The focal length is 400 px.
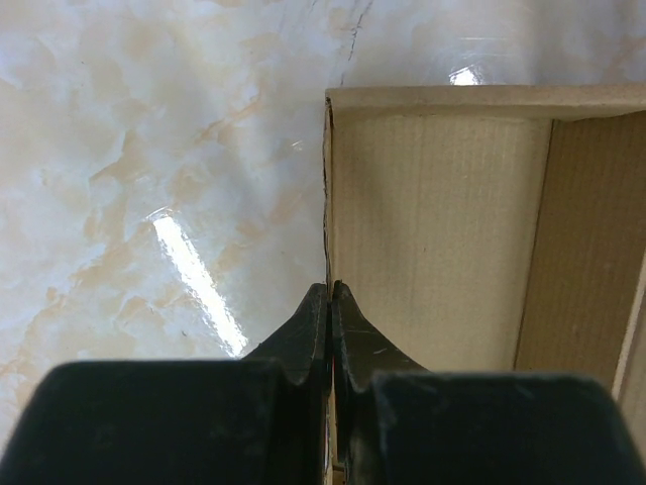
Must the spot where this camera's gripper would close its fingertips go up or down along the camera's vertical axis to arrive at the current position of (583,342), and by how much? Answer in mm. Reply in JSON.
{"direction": "down", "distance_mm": 18}

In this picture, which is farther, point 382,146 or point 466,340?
point 466,340

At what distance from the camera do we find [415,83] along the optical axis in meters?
0.149

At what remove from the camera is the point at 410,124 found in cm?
15.2

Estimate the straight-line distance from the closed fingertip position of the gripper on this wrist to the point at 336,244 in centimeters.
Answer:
2.5

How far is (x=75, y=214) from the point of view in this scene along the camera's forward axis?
16.3 cm

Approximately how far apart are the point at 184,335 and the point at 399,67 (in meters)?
0.146

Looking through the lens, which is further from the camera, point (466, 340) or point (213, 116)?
point (466, 340)

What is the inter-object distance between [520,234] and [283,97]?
0.370ft

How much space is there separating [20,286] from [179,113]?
0.349ft

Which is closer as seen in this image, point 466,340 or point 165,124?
point 165,124

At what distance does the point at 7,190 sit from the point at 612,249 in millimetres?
231

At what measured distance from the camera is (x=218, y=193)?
16.1cm

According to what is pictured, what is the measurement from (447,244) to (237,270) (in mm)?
91

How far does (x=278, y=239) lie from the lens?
0.548 feet

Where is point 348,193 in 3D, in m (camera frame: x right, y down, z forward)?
(0.008, -0.020, 0.160)

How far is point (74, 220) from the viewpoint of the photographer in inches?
6.46

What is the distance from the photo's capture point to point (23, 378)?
0.610ft

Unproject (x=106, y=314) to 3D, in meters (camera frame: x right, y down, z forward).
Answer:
(-0.100, 0.032, 0.177)

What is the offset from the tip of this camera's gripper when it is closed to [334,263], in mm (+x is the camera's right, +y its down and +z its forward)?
(2, -11, 19)

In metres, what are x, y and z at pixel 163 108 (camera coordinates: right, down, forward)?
(-0.064, -0.052, 0.151)

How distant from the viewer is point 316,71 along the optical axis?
148mm

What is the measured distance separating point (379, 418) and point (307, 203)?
0.442 feet

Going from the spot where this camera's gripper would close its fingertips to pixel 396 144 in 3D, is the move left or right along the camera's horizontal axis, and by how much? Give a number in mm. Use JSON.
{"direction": "right", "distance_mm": 26}

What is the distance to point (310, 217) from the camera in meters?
0.164
